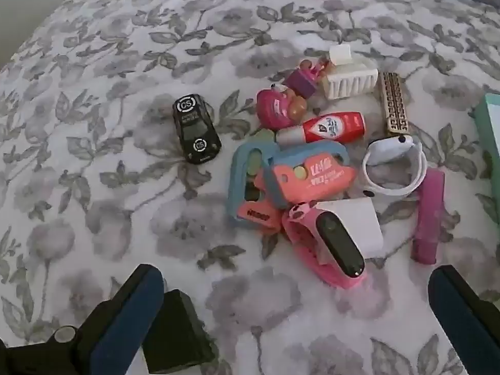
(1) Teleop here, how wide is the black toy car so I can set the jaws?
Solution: 1.2 inches
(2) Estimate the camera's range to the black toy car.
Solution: 10.3 inches
